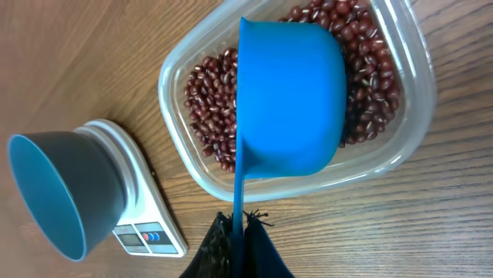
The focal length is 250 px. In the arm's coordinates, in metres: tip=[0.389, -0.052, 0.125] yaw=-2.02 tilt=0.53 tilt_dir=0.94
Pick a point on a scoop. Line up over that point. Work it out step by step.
Scoop: at (289, 92)
Spot straight below the gripper: (326, 134)
Offset right in the image ≈ 0.004 m
Offset up in the image ≈ 0.049 m
Image right, in the arm's axes = (cos(yaw), sin(yaw)) = (cos(-2.02), sin(-2.02)) = (-0.434, -0.901)
Image up, in the arm's axes = (-sin(yaw), cos(yaw)) = (0.901, -0.434)
Move = offset right × image right + offset up × image up = 0.004 × (-0.434, -0.901) + 0.049 × (0.901, -0.434) = (0.042, -0.025) m
Target = tip + move = (0.389, -0.052) + (0.042, -0.025) = (0.431, -0.077) m
Length of the move = √(0.042² + (-0.025)²) = 0.049 m
Lined up to begin with (within 0.02 m)? 0.049 ≥ 0.02, so no
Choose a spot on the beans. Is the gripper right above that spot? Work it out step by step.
Beans: at (208, 100)
Spot straight below the gripper: (326, 134)
Offset right in the image ≈ -0.072 m
Offset up in the image ≈ 0.031 m
Image right, in the arm's axes = (cos(yaw), sin(yaw)) = (cos(-2.02), sin(-2.02)) = (-0.434, -0.901)
Image up, in the arm's axes = (-sin(yaw), cos(yaw)) = (0.901, -0.434)
Move = offset right × image right + offset up × image up = -0.072 × (-0.434, -0.901) + 0.031 × (0.901, -0.434) = (0.059, 0.051) m
Target = tip + move = (0.389, -0.052) + (0.059, 0.051) = (0.448, -0.001) m
Length of the move = √(0.059² + 0.051²) = 0.078 m
Lined up (within 0.02 m)? 0.078 ≥ 0.02, so no
